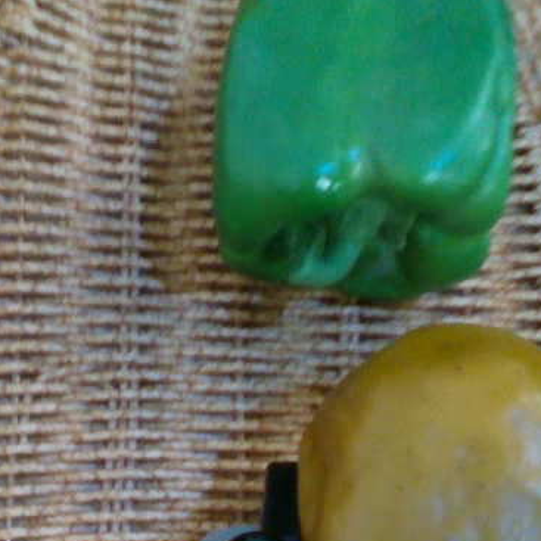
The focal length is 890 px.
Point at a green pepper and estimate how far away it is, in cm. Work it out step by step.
Position in the image: (366, 108)
Opposite edges: (214, 148), (512, 148)
Size in pixels = 512 - 214 = 298 px
True size ~ 6.2 cm
Depth = focal length * true size / size in pixels = 890 * 6.2 / 298 = 18.5 cm
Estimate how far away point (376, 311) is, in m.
0.24
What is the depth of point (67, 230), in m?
0.24
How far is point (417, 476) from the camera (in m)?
0.14
